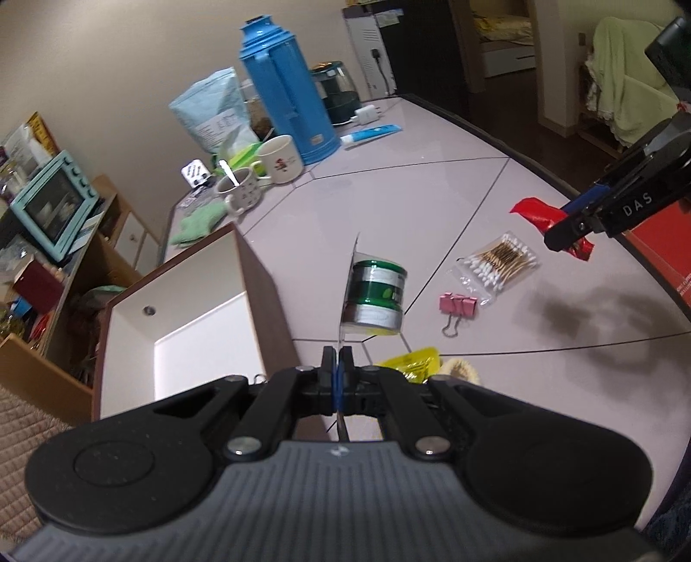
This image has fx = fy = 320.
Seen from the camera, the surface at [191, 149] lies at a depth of 1171 mm.
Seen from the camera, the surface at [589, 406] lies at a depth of 226 mm.
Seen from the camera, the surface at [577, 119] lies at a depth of 1518 mm.
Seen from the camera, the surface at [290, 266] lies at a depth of 491 mm.
